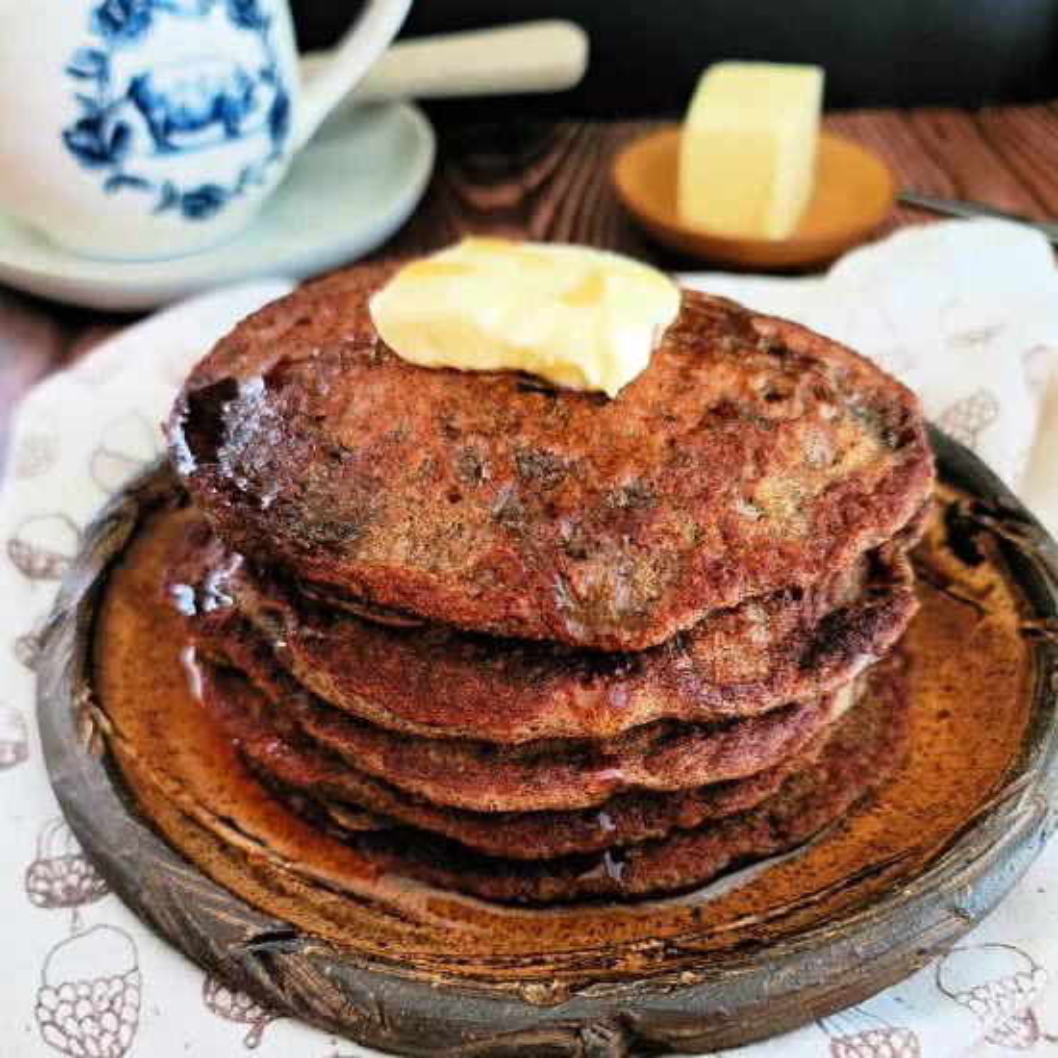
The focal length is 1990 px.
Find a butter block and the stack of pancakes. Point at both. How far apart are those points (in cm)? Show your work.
Butter block: pixel (529, 312), depth ≈ 32.6 cm
Stack of pancakes: pixel (551, 593), depth ≈ 30.5 cm
Gap in the image plane ≈ 4.5 cm
Depth gap = 32.6 - 30.5 = 2.1 cm
Distance = sqrt(gap in the image plane^2 + depth gap^2) = sqrt(4.5^2 + 2.1^2) = 5.0 cm
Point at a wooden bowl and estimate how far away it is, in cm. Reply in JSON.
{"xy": [812, 237], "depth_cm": 51.2}
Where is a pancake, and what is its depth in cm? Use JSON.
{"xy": [545, 470], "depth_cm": 31.8}
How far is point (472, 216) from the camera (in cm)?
58.1
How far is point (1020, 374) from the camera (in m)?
0.424
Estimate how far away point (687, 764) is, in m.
0.315
